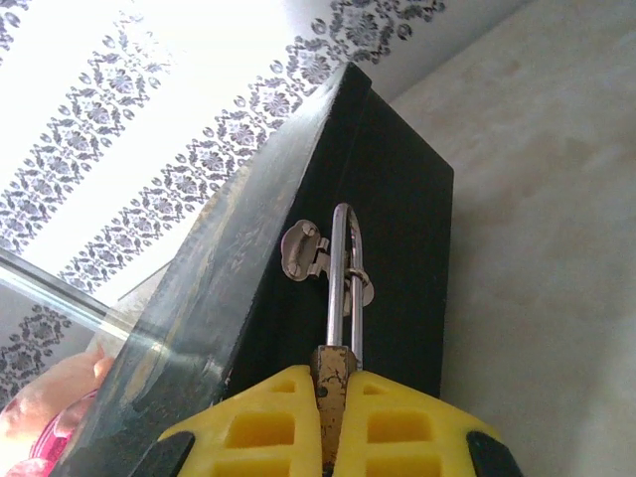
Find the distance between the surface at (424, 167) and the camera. 19.7 cm
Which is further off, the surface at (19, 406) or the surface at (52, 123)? the surface at (52, 123)
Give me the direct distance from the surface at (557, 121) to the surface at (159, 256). 58.4 cm
